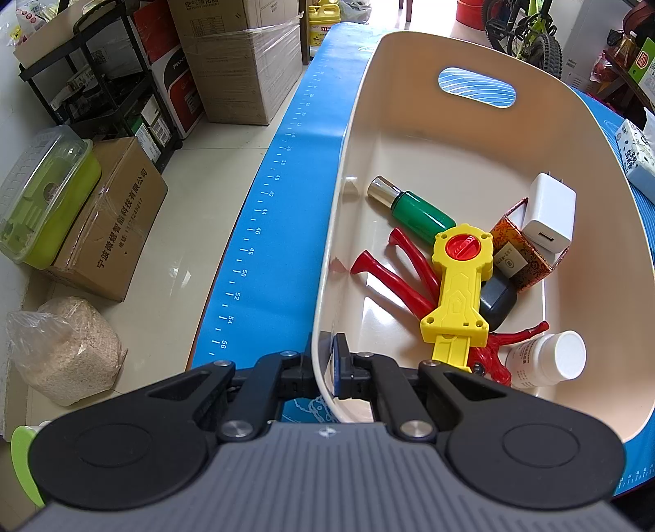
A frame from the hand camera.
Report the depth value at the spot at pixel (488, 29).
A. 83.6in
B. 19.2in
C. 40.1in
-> C.
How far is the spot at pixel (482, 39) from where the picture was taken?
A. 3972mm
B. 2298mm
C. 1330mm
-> C.
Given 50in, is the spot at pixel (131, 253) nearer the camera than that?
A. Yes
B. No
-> A.
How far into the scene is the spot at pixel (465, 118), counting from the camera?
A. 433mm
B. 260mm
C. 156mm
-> B.
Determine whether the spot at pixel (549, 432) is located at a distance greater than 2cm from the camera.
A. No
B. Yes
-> B.
